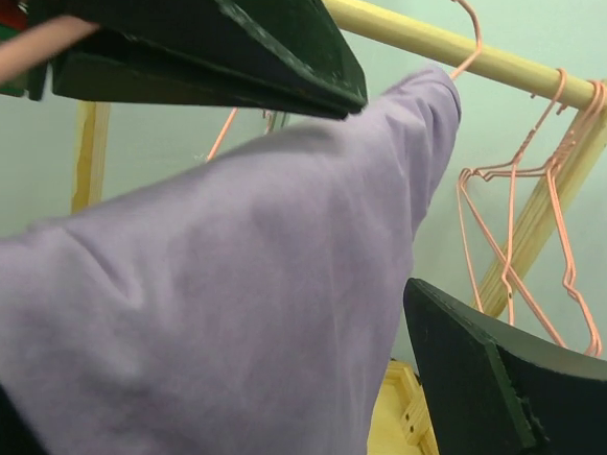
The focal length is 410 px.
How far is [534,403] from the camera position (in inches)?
2.55

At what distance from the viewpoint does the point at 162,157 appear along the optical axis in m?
0.710

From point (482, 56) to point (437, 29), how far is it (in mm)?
53

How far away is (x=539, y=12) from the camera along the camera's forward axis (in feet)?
1.982

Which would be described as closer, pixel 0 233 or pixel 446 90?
pixel 446 90

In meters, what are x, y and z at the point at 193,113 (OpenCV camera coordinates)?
(-0.191, -0.199, 0.715)

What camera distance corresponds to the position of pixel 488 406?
8.0 cm

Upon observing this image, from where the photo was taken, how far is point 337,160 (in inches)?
5.27

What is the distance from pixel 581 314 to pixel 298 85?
712 mm

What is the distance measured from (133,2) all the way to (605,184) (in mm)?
699

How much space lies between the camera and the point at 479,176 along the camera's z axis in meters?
0.683

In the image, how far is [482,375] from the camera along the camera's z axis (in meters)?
0.083

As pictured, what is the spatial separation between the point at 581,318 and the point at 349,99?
700mm

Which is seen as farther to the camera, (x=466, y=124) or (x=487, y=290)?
(x=466, y=124)

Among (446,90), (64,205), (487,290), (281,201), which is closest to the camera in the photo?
(281,201)

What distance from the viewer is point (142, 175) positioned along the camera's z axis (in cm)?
70.0

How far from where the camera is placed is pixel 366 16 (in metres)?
0.374

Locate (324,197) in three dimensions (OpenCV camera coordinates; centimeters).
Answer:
(0.6, -0.9, 12.1)

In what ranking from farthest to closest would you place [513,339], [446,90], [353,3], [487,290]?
[487,290] > [353,3] > [446,90] > [513,339]

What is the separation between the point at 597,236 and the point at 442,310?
25.19 inches

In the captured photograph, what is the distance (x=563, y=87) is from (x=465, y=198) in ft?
0.982

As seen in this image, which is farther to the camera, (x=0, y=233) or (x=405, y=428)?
(x=405, y=428)

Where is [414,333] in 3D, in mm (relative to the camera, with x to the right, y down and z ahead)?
(36, 35, 133)
